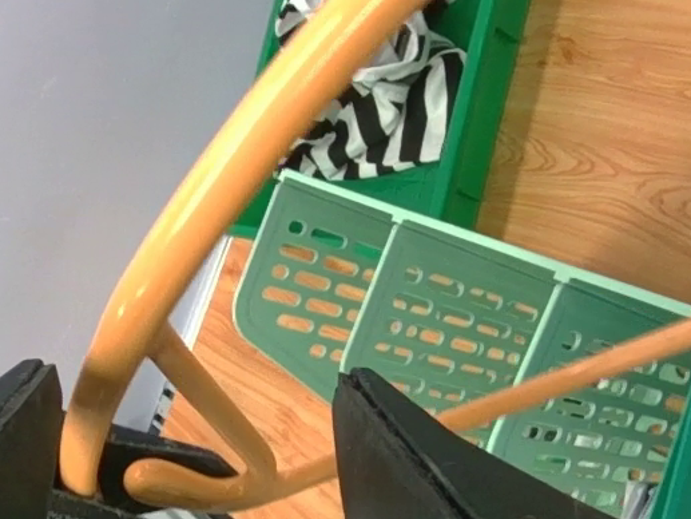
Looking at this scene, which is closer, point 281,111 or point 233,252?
point 281,111

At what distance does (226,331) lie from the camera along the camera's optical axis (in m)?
0.852

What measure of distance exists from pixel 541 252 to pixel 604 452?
28.2 cm

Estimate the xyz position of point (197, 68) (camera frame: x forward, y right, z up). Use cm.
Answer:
(88.2, -15.5, 19.7)

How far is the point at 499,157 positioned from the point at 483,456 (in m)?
0.603

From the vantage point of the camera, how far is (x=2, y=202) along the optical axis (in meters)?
0.775

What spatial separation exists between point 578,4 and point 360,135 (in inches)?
7.56

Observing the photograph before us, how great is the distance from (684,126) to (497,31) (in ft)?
0.488

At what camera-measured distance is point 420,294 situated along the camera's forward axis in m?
0.397

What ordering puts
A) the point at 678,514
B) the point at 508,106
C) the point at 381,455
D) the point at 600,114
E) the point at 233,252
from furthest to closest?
the point at 233,252
the point at 508,106
the point at 600,114
the point at 678,514
the point at 381,455

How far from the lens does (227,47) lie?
0.901m

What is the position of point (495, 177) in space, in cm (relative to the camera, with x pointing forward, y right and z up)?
(68.6, 10.9, 6.2)

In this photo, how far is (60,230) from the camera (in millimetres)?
825

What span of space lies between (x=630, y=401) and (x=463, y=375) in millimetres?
85

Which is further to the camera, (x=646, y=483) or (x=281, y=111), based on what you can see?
(x=646, y=483)

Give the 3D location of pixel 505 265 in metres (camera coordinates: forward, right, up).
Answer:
(0.423, 0.072, -0.003)

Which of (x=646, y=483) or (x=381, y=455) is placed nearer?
(x=381, y=455)

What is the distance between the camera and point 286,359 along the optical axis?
0.464 meters

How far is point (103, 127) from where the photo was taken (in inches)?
32.51

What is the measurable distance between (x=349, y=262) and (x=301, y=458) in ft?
1.097

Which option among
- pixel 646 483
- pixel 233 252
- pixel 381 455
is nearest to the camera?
pixel 381 455

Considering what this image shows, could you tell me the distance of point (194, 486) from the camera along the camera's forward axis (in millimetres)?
169

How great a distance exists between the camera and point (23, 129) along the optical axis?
0.769 meters
